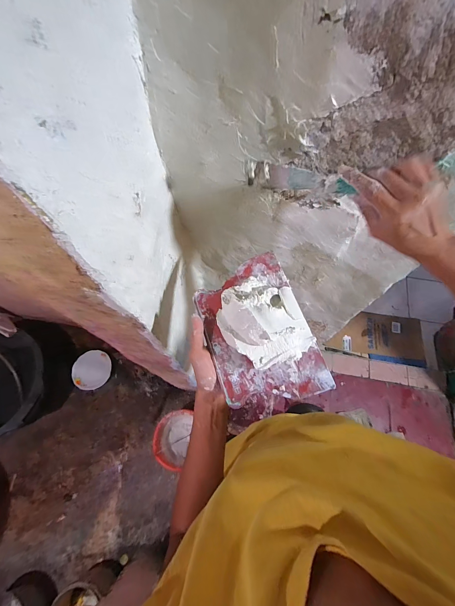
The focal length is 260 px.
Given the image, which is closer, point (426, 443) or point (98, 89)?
point (98, 89)

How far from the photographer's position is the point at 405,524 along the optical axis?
19.9 cm

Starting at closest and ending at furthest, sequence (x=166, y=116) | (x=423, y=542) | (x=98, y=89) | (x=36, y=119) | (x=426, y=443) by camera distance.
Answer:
(x=36, y=119) → (x=423, y=542) → (x=98, y=89) → (x=166, y=116) → (x=426, y=443)

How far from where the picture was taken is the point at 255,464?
30.3 centimetres

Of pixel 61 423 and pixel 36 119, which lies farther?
pixel 61 423

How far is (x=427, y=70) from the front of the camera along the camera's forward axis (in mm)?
245

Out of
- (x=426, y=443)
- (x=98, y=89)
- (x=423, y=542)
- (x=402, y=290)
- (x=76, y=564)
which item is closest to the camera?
(x=423, y=542)

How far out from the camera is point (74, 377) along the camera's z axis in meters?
1.447

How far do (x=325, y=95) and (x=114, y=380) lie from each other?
1.516 meters

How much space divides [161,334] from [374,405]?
1357 millimetres

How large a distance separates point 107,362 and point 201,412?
4.186 feet

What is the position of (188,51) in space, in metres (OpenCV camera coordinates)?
(-0.041, -0.261, 0.273)

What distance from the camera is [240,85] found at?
11.25 inches

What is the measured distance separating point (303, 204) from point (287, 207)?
2.7 centimetres

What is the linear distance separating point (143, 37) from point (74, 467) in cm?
161.1

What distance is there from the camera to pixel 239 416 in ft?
4.380

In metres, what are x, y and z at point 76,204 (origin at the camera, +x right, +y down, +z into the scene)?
(-0.120, -0.079, 0.210)

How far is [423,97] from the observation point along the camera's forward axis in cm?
26.5

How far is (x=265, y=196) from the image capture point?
1.383ft

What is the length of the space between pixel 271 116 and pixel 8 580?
1.878m

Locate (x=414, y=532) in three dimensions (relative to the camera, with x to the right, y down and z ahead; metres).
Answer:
(0.136, 0.167, 0.192)

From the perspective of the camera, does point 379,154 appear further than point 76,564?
No

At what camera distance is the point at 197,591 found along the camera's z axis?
0.696 feet
